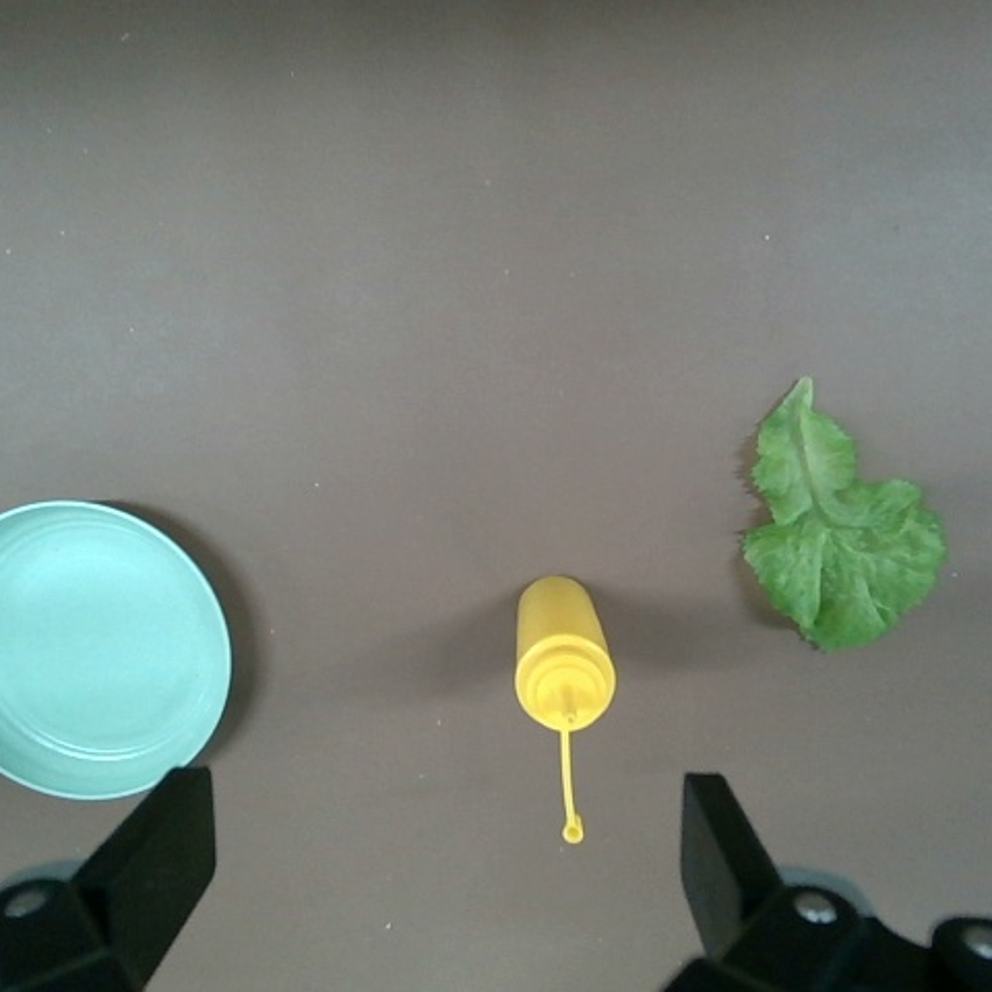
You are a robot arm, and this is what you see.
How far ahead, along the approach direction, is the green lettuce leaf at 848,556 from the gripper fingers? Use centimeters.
33.6 centimeters.
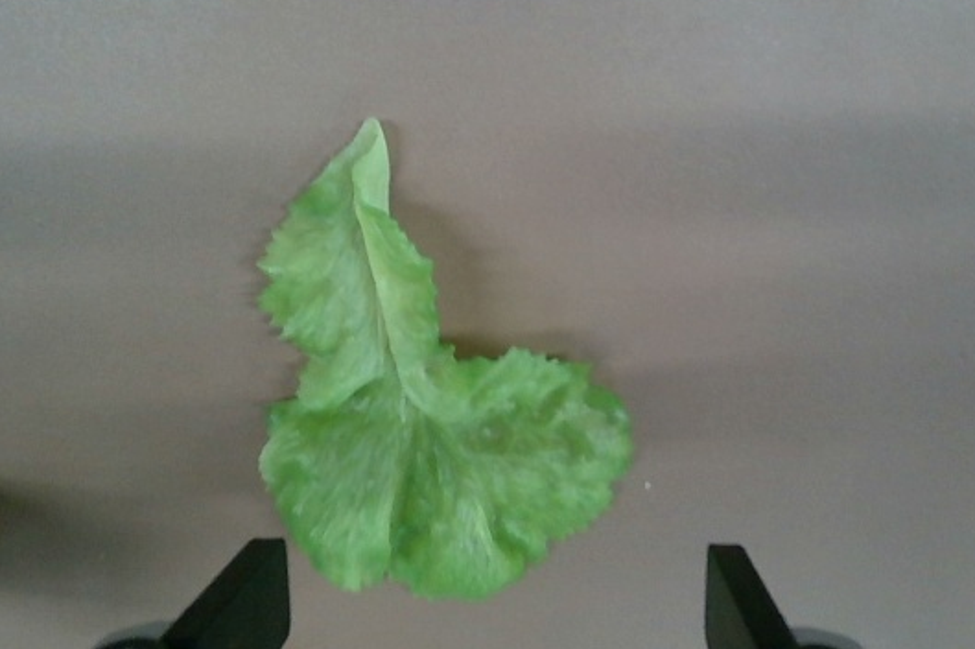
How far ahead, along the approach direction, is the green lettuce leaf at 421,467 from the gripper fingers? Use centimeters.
8.1 centimeters.
